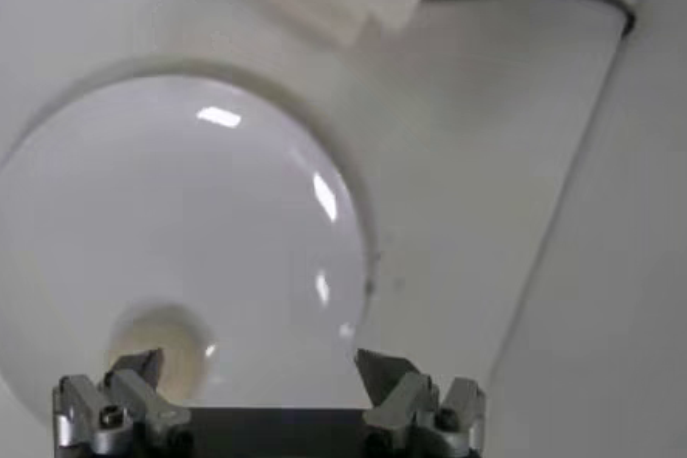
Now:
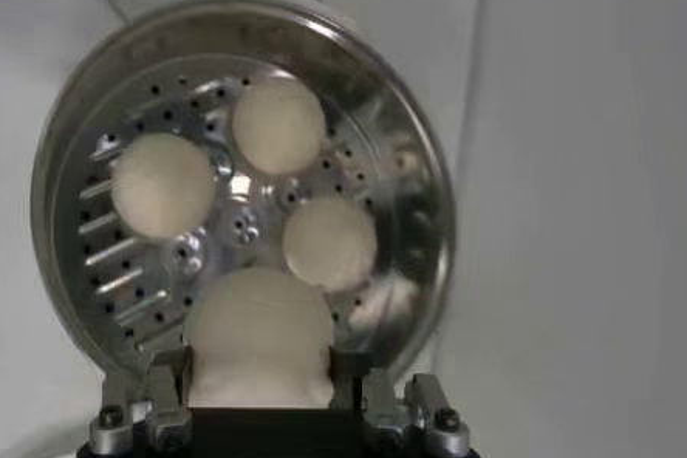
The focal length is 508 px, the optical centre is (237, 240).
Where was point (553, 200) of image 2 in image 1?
out of view
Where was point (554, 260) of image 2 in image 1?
out of view
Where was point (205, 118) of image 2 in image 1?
out of view
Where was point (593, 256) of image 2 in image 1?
out of view
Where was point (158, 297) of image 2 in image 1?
out of view
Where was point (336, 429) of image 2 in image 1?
on the gripper
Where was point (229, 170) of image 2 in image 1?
out of view
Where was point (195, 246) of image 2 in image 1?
out of view
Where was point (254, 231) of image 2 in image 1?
out of view
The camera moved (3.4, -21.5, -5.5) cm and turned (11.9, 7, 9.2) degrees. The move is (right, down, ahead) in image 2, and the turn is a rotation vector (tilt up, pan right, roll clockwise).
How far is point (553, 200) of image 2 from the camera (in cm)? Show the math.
Match in image 1: out of view, so can't triangulate
Depth by eye ~ 49.7 cm
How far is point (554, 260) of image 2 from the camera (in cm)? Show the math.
Match in image 1: out of view, so can't triangulate
Depth by eye ~ 47.6 cm
